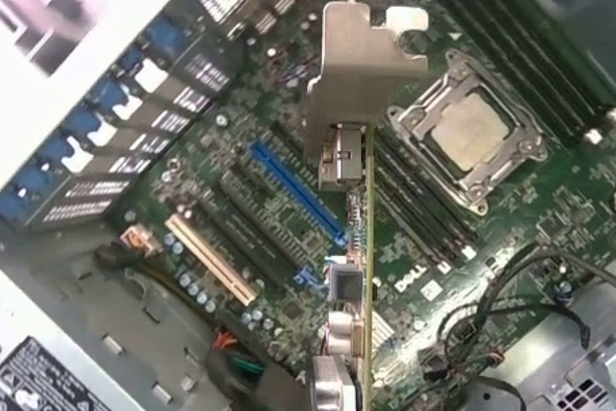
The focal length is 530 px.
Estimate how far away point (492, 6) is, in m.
0.36
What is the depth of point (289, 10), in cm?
36.3
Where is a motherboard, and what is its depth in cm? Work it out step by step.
Pixel: (511, 150)
Endpoints: (236, 323), (546, 19)
Span in pixels = √((546 − 236)² + (323 − 19)²) = 434 px
Actual span ≈ 30.8 cm
Depth = focal length × actual span ÷ span in pixels = 530 × 30.8 ÷ 434 = 37.6 cm
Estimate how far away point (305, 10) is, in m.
0.36
